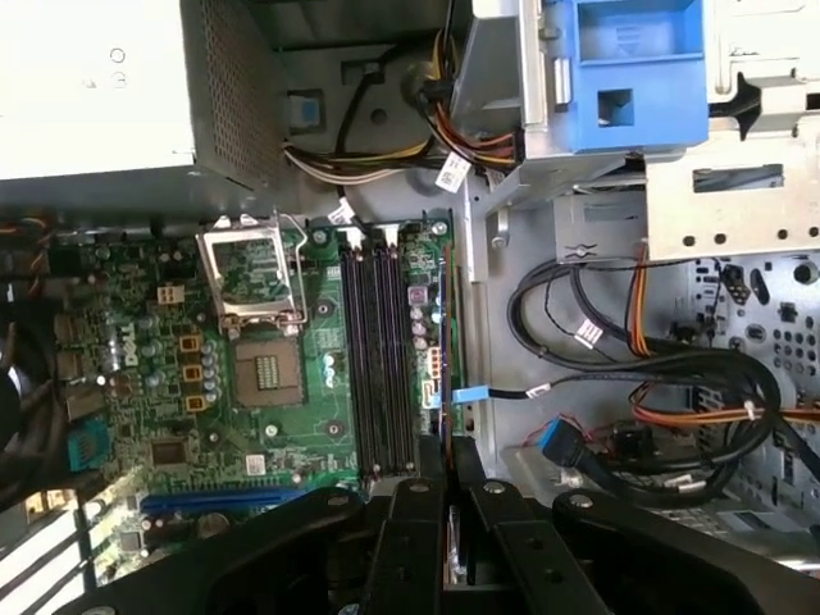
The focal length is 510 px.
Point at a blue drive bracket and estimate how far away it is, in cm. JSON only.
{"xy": [633, 54], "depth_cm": 15.2}
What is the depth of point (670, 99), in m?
0.15
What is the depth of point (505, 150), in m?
0.28
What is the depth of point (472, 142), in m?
0.27
